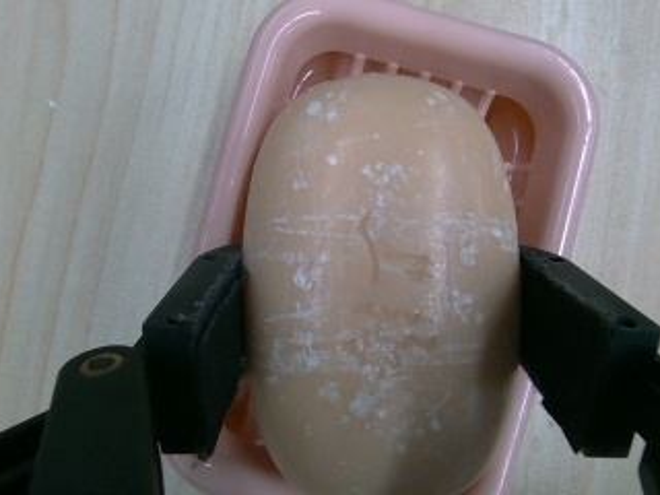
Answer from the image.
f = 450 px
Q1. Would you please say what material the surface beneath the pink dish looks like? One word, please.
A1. Wood

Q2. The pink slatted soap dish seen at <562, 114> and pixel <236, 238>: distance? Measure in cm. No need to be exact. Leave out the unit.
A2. 8

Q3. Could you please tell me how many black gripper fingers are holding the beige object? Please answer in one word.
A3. Two

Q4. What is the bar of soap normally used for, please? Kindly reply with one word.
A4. Washing

